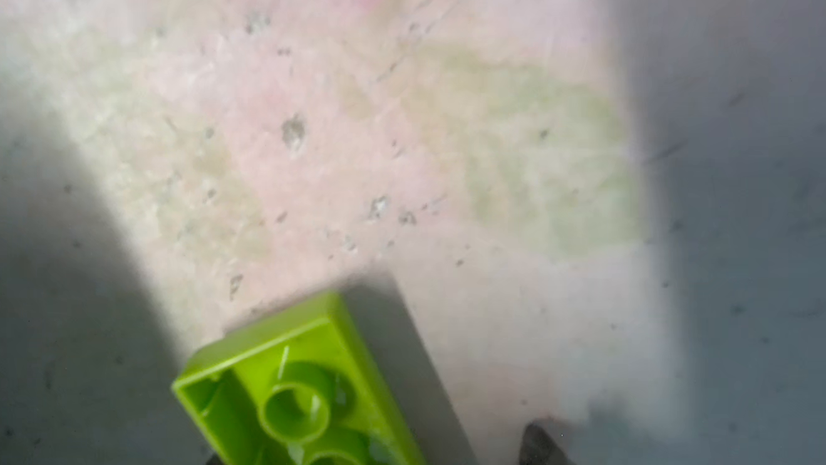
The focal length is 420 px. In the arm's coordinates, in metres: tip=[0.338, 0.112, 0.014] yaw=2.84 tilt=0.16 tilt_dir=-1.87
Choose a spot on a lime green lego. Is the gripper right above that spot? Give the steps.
Lime green lego: at (286, 397)
Going straight down, the gripper lands at: (372, 451)
Offset right in the image ≈ -0.016 m
Offset up in the image ≈ 0.020 m
Image right, in the arm's axes = (cos(yaw), sin(yaw)) = (cos(2.84), sin(2.84)) = (-0.955, 0.297)
Image up, in the arm's axes = (-sin(yaw), cos(yaw)) = (-0.297, -0.955)
Move = offset right · image right + offset up · image up = -0.016 · (-0.955, 0.297) + 0.020 · (-0.297, -0.955) = (0.009, -0.024) m
Goal = tip + move = (0.338, 0.112) + (0.009, -0.024) = (0.347, 0.088) m
Distance to move = √(0.009² + (-0.024)²) = 0.026 m
Lined up (within 0.02 m)? 0.026 ≥ 0.02, so no
